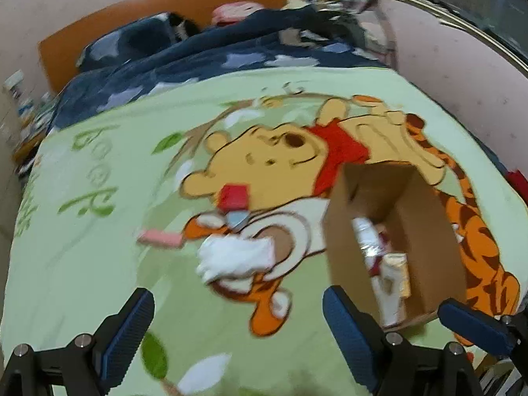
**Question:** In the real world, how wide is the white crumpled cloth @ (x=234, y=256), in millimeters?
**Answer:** roughly 74 mm

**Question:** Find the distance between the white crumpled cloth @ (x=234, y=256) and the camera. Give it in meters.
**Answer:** I'd estimate 0.392 m.

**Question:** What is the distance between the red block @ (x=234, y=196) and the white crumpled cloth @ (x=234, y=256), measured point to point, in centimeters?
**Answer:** ~12.7 cm

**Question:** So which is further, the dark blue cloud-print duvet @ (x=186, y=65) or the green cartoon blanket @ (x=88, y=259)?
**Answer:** The dark blue cloud-print duvet is the farther one.

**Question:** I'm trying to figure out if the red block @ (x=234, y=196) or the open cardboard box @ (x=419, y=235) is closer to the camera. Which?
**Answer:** Closer: the open cardboard box

